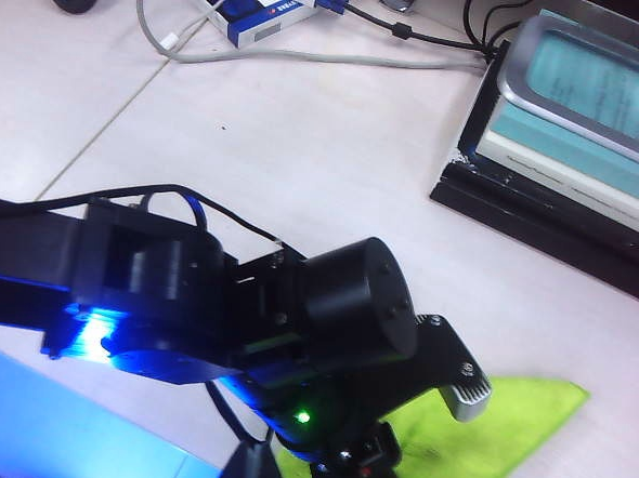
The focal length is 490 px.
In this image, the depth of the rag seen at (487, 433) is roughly 396 millimetres.
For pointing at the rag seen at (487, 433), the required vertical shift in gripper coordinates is down.
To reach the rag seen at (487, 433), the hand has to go right.
